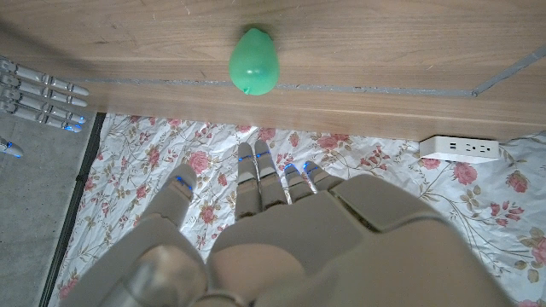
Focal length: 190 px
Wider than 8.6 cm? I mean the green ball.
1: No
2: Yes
1
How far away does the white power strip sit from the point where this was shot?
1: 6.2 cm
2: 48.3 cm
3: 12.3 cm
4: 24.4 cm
2
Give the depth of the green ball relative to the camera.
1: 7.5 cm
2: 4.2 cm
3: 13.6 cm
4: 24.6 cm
4
